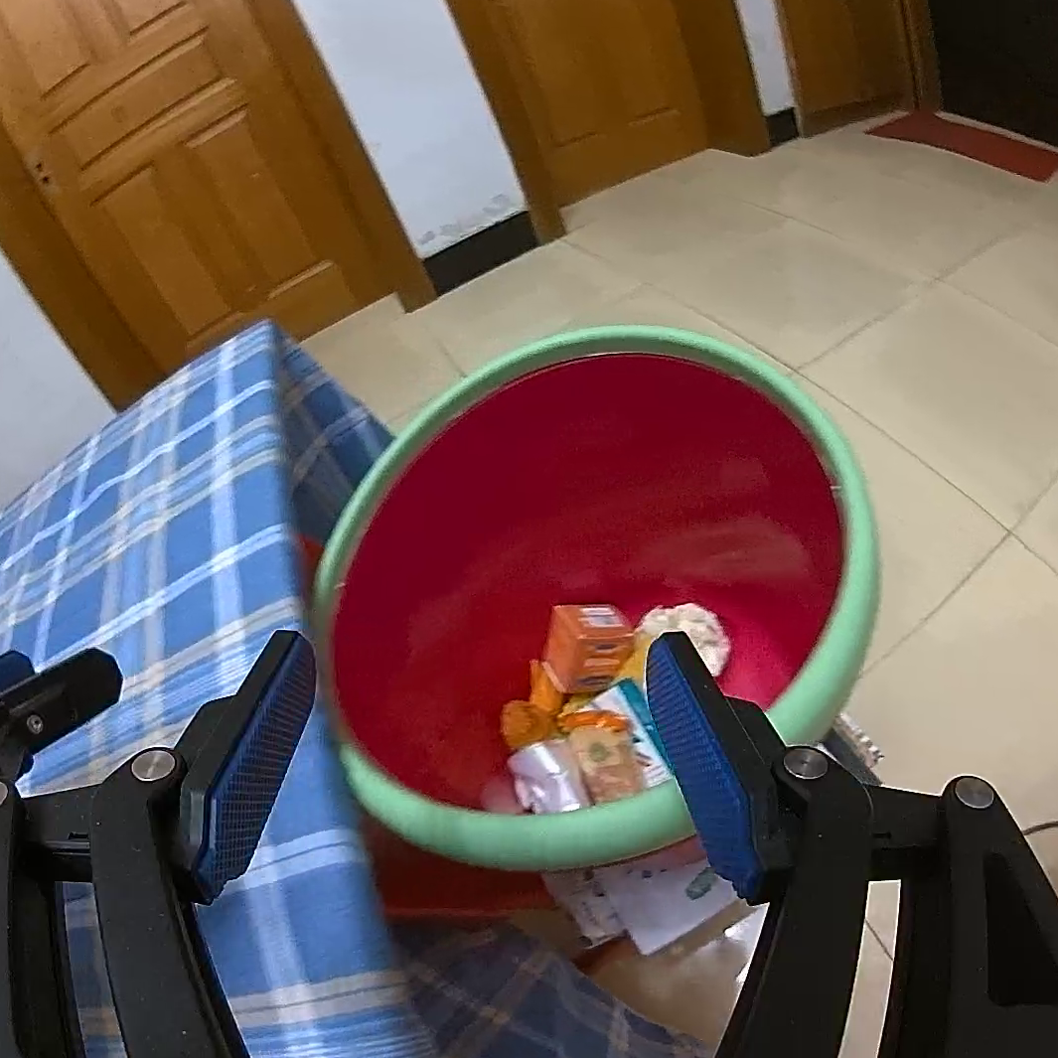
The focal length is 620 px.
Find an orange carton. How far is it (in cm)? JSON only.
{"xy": [590, 638], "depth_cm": 38.8}
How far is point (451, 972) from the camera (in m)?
0.211
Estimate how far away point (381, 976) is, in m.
0.125
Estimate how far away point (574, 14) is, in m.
1.503
